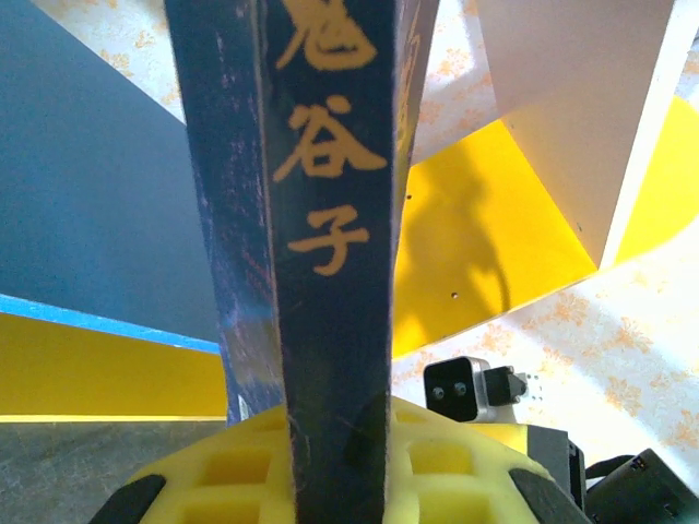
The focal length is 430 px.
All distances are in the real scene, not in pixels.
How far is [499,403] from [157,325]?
207 mm

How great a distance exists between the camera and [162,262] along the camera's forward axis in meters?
0.25

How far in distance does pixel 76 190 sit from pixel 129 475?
233 mm

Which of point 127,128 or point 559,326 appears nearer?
point 127,128

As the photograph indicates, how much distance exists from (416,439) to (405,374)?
2.337 feet

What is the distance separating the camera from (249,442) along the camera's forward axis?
72mm

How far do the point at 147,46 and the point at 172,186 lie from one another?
11.40 inches

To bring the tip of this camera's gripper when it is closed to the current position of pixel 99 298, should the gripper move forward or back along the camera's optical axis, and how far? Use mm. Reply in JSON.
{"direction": "forward", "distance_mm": 107}

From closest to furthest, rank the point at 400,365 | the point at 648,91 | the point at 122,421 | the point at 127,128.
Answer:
the point at 648,91 → the point at 127,128 → the point at 122,421 → the point at 400,365

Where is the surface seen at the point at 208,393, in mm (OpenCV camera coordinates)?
(-138, 132, 433)

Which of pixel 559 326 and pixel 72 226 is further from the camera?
pixel 559 326

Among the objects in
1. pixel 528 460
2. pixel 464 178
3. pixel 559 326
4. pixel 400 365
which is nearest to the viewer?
pixel 528 460

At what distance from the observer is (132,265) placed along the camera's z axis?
0.753ft

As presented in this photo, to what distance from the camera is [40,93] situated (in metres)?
0.23

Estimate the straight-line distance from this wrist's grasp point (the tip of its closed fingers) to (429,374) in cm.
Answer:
21.5

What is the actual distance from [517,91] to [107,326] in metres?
0.34

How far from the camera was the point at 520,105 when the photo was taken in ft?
1.20

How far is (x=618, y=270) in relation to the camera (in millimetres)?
668

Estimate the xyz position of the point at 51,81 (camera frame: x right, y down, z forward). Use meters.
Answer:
(-0.163, -0.101, 0.237)

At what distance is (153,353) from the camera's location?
39.2 cm

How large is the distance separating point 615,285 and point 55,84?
73.7cm

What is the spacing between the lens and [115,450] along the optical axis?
0.33 metres

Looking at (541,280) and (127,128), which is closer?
(127,128)

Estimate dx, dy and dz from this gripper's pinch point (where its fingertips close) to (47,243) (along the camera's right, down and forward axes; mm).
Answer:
(-133, -43, 95)

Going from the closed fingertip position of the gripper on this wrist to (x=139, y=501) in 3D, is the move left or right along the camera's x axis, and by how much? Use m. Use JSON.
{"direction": "left", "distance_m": 0.029}

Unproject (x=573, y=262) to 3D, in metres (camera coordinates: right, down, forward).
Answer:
(0.213, 0.000, 0.395)

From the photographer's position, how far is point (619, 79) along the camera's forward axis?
0.19 meters
